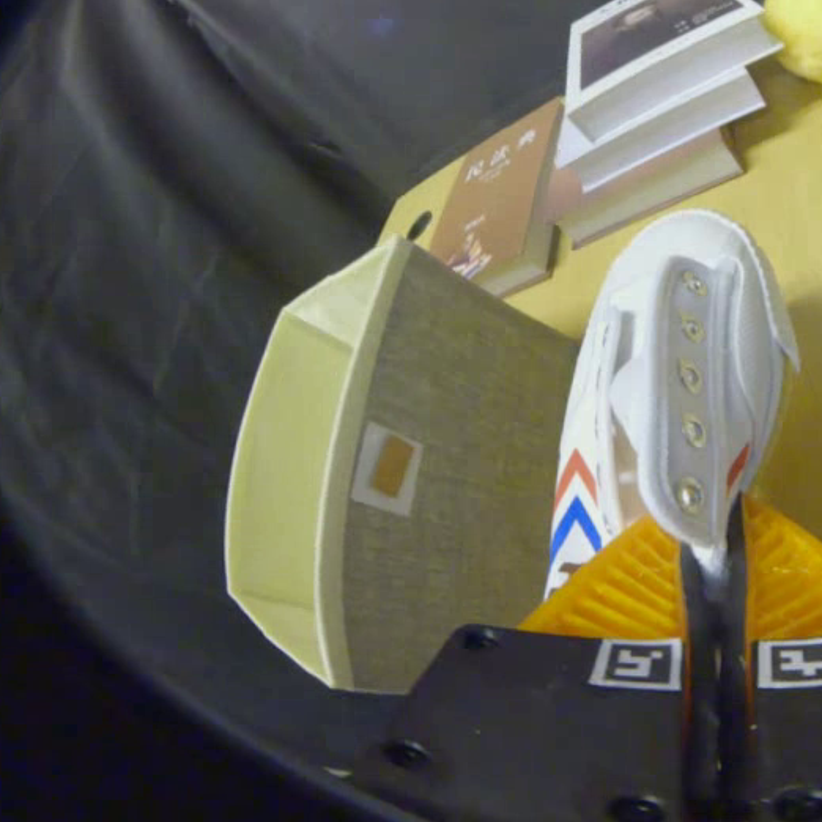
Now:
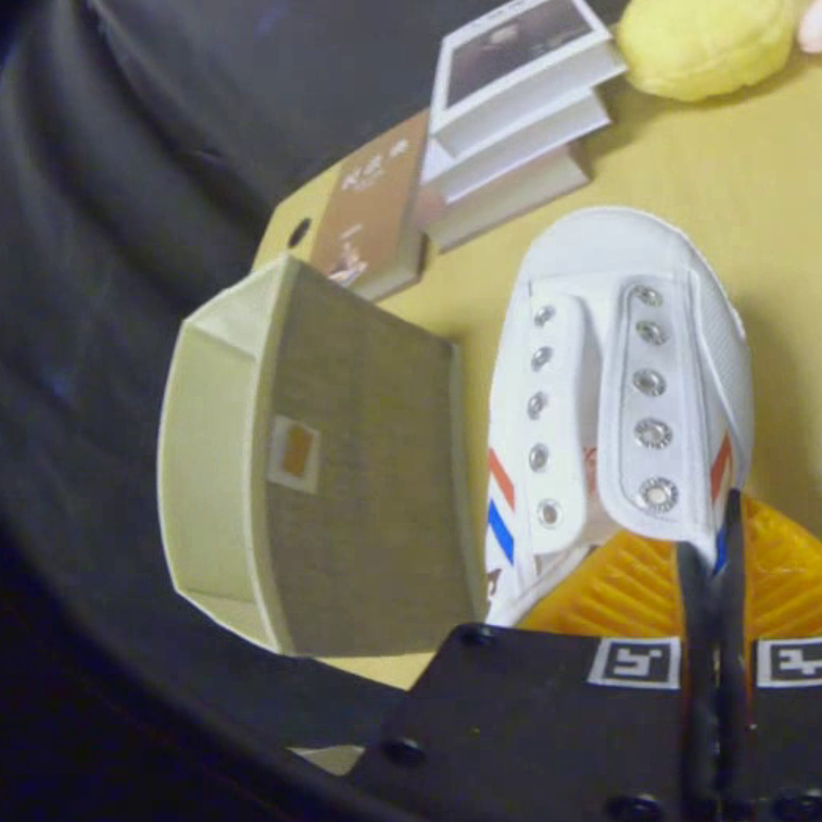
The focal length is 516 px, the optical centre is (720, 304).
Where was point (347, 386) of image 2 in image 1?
[459, 392]
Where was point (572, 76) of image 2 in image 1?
[719, 56]
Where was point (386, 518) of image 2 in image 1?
[492, 543]
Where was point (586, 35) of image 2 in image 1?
[734, 11]
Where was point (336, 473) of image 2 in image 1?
[437, 491]
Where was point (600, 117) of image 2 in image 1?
[754, 100]
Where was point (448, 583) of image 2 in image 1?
hidden
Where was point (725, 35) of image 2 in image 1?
out of view
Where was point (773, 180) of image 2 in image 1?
out of view
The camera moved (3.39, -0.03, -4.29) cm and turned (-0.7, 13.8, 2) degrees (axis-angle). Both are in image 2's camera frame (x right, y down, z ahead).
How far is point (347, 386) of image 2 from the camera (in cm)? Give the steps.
In image 1: (459, 392)
Lens distortion: too large to triangulate
Depth ~ 24.6 cm
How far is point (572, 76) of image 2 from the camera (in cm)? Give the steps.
In image 1: (719, 56)
Lens distortion: too large to triangulate
Depth ~ 36.9 cm
